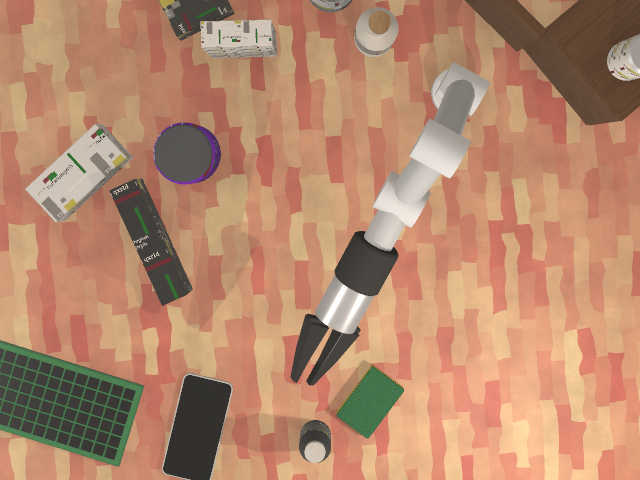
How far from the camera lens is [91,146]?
206.5 cm

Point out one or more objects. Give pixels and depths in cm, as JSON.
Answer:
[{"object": "sponge", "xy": [370, 401], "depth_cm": 213.7}, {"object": "bottle", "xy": [375, 32], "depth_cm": 190.7}]

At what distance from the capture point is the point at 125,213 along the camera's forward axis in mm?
2052

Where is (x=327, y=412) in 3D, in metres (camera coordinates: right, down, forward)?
(0.012, 0.265, 2.164)

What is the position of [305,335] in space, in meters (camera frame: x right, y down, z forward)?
(-0.020, 0.132, 1.954)

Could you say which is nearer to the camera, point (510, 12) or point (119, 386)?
point (510, 12)

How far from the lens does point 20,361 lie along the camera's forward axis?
2144mm

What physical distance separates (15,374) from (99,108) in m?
0.424

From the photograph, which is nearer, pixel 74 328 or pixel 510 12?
pixel 510 12

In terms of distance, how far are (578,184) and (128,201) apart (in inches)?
26.70

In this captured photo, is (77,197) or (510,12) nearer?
(510,12)

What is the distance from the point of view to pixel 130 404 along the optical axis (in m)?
2.147

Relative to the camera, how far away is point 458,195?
2.145 meters

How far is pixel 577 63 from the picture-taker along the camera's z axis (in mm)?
1896

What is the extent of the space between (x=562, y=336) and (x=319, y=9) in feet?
2.033

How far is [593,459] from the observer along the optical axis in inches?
85.29

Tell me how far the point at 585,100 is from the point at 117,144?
68.6 centimetres

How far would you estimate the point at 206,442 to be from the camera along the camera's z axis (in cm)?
215.9
